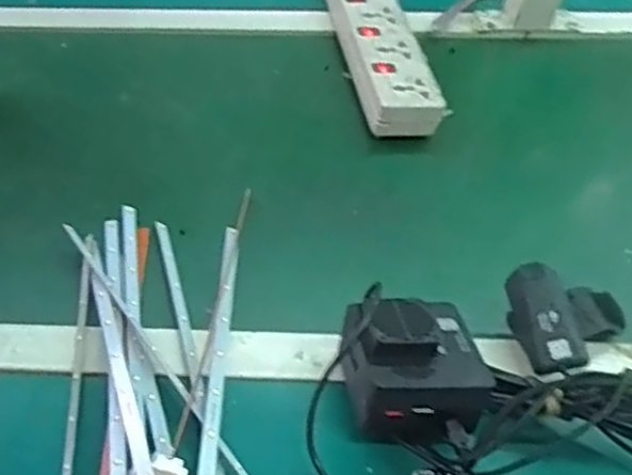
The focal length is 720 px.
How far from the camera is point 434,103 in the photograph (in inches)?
27.31

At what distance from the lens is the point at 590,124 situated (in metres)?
0.78

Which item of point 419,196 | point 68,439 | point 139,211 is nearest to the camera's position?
point 68,439

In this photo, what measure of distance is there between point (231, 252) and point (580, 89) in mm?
435

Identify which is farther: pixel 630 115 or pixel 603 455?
pixel 630 115

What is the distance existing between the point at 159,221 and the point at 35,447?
8.84 inches

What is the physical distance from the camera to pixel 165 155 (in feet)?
2.26

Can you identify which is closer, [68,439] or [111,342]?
[68,439]

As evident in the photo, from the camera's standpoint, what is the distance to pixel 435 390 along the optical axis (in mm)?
451

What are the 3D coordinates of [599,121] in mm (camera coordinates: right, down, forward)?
(257, -107, 783)

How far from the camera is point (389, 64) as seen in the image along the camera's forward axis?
2.358ft

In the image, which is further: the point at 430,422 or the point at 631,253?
the point at 631,253

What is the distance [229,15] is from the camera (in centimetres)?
84.9

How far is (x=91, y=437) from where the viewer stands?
0.43 m

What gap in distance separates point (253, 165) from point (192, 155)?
0.197 ft

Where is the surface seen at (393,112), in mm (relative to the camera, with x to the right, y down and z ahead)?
(62, -109, 688)

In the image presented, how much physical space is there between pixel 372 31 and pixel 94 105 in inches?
11.18

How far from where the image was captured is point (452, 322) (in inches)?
19.33

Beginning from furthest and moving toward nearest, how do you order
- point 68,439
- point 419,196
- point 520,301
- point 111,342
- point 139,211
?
point 419,196, point 139,211, point 520,301, point 111,342, point 68,439

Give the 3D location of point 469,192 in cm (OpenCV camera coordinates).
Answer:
(12.1, -3.5, 65.8)

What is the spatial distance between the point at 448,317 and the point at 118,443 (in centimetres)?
22.6

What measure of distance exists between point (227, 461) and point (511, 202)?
0.35m

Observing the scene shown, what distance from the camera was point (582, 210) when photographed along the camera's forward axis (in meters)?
0.67
